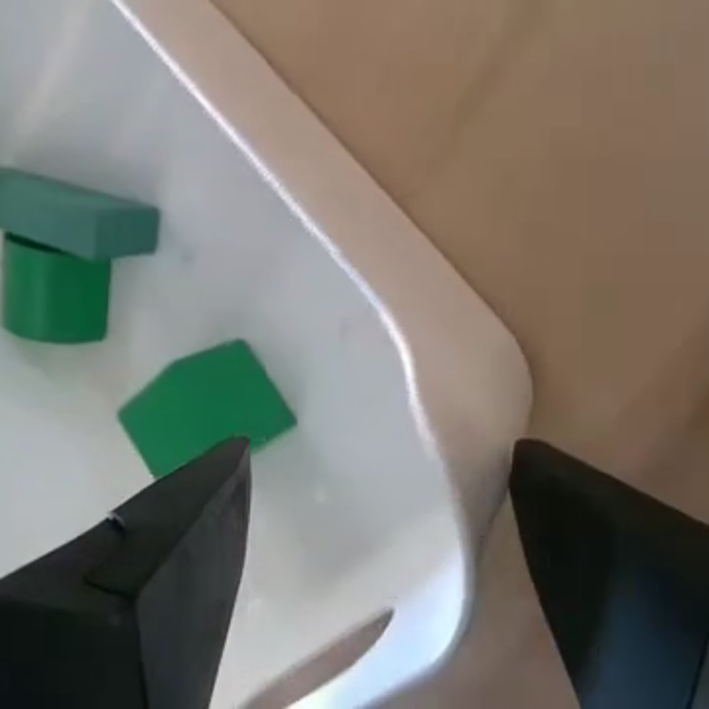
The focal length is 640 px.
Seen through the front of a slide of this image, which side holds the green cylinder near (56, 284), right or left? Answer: left
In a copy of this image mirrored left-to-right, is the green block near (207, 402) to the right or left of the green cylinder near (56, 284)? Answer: left
